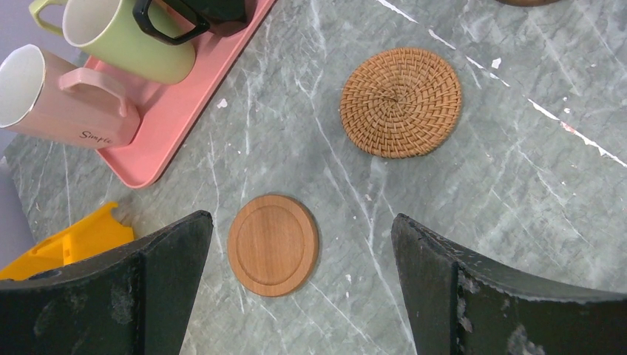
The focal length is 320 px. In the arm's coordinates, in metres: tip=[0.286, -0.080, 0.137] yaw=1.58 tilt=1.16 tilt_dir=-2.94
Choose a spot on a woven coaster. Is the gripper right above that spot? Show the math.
Woven coaster: at (401, 92)
Where the gripper would land: (364, 233)
Offset right in the image ≈ 0.037 m
Offset up in the image ≈ 0.115 m
Image right, in the arm's axes = (cos(yaw), sin(yaw)) = (cos(1.58), sin(1.58)) = (-0.009, 1.000)
Image up, in the arm's axes = (-sin(yaw), cos(yaw)) = (-1.000, -0.009)
Move = offset right × image right + offset up × image up = 0.037 × (-0.009, 1.000) + 0.115 × (-1.000, -0.009) = (-0.115, 0.036) m
New position = tip + move = (0.286, -0.080) + (-0.115, 0.036) = (0.171, -0.044) m
Distance to move = √((-0.115)² + 0.036²) = 0.121 m
Lined up (within 0.02 m)? 0.121 ≥ 0.02, so no
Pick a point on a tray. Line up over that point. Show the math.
Tray: at (171, 103)
Where the gripper would land: (364, 233)
Offset right in the image ≈ -0.223 m
Offset up in the image ≈ 0.151 m
Image right, in the arm's axes = (cos(yaw), sin(yaw)) = (cos(1.58), sin(1.58)) = (-0.009, 1.000)
Image up, in the arm's axes = (-sin(yaw), cos(yaw)) = (-1.000, -0.009)
Move = offset right × image right + offset up × image up = -0.223 × (-0.009, 1.000) + 0.151 × (-1.000, -0.009) = (-0.149, -0.224) m
New position = tip + move = (0.286, -0.080) + (-0.149, -0.224) = (0.137, -0.304) m
Distance to move = √((-0.149)² + (-0.224)²) = 0.269 m
Lined up already (within 0.02 m)? 0.269 ≥ 0.02, so no
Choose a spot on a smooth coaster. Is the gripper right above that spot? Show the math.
Smooth coaster: at (273, 234)
Where the gripper would land: (364, 233)
Offset right in the image ≈ -0.080 m
Offset up in the image ≈ 0.000 m
Image right, in the arm's axes = (cos(yaw), sin(yaw)) = (cos(1.58), sin(1.58)) = (-0.009, 1.000)
Image up, in the arm's axes = (-sin(yaw), cos(yaw)) = (-1.000, -0.009)
Move = offset right × image right + offset up × image up = -0.080 × (-0.009, 1.000) + 0.000 × (-1.000, -0.009) = (0.001, -0.080) m
New position = tip + move = (0.286, -0.080) + (0.001, -0.080) = (0.287, -0.160) m
Distance to move = √(0.001² + (-0.080)²) = 0.080 m
Lined up (within 0.02 m)? 0.080 ≥ 0.02, so no
